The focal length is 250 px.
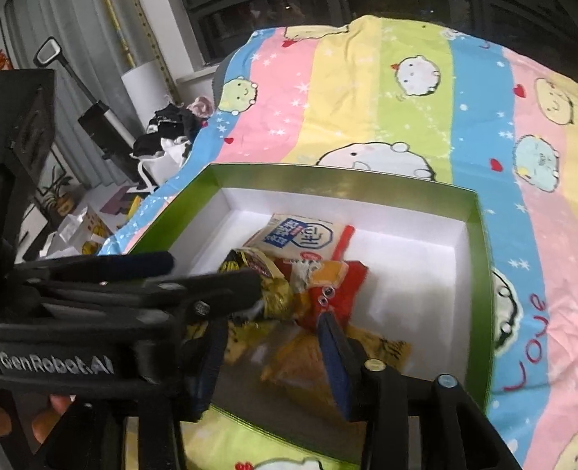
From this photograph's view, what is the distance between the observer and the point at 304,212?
0.264 meters

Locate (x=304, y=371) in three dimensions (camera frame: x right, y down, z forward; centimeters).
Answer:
(1.1, 8.2, 13.8)

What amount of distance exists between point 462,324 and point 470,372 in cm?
4.9

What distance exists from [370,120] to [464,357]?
0.350 meters

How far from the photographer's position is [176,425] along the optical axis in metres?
0.046

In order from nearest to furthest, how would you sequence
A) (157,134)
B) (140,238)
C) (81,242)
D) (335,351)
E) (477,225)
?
(335,351)
(477,225)
(140,238)
(157,134)
(81,242)

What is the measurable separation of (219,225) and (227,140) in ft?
0.648

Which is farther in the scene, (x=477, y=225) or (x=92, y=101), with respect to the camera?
(x=92, y=101)

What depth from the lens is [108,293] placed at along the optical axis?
0.057 metres

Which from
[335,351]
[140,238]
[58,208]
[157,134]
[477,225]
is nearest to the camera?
[335,351]

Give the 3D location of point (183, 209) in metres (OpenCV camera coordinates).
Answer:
(-0.106, -0.027, 0.240)

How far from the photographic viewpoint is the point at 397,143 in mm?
349

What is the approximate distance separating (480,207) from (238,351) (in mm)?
212

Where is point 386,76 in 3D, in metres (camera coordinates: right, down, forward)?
(0.159, -0.256, 0.325)

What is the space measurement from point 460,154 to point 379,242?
9.16 inches

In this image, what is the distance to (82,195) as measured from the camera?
1630 mm

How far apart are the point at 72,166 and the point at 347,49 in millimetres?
2267

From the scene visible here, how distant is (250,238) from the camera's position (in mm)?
247

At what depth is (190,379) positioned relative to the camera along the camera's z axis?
0.196 feet

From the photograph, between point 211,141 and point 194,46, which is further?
point 194,46

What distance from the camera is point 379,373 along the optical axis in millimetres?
68

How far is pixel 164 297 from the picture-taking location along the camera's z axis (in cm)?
6.5
